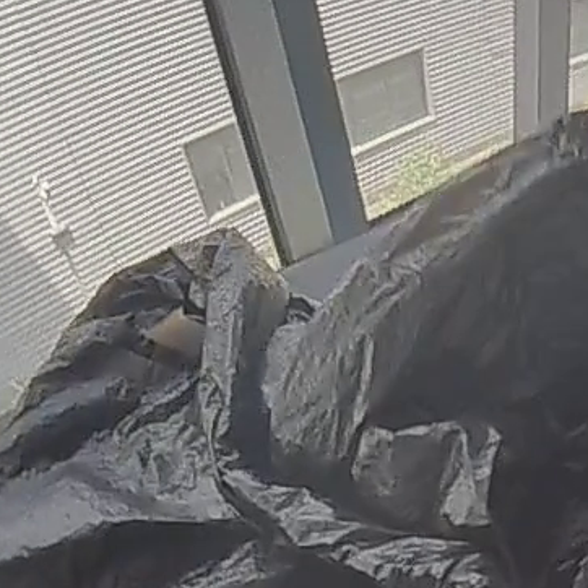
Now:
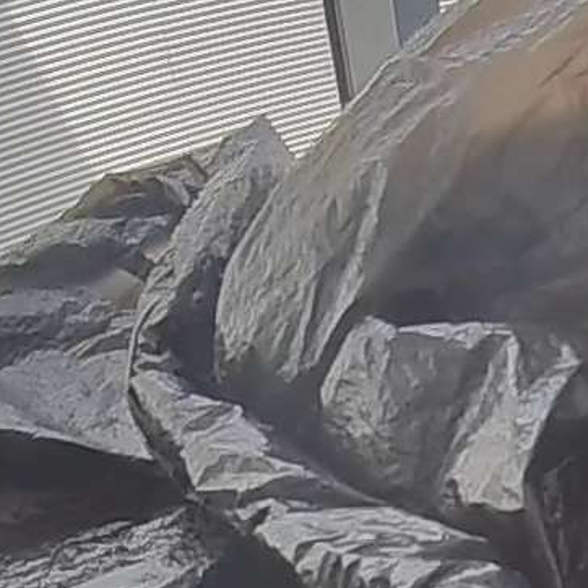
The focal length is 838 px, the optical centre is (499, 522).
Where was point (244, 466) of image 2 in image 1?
[325, 528]
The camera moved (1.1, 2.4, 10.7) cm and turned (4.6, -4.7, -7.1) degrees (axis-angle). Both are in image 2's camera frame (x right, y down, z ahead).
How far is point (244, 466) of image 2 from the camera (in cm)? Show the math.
In image 1: (325, 528)
Lens distortion: too large to triangulate
Estimated depth ≈ 12.0 cm
